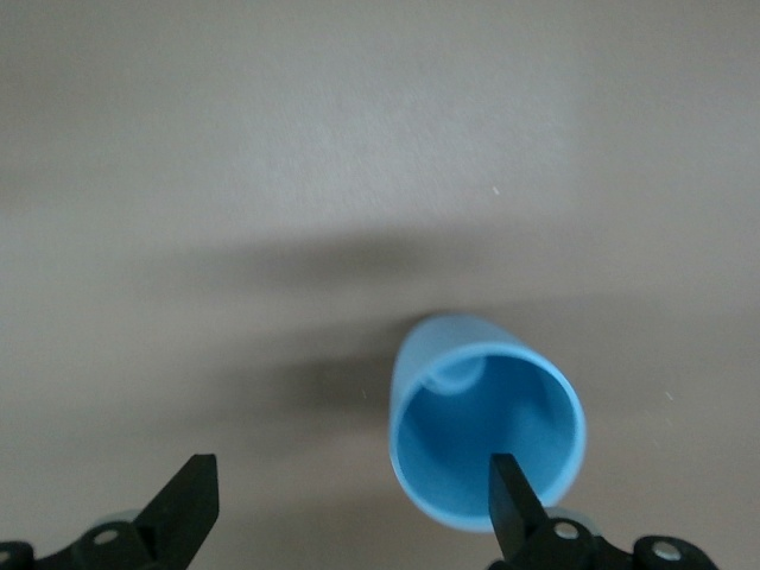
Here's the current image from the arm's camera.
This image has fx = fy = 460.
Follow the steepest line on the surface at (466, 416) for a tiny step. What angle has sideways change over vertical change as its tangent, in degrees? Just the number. 12
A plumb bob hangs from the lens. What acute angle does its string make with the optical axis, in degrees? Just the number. 12
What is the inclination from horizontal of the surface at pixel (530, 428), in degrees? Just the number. 83
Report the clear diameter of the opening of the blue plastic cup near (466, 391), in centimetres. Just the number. 7.7
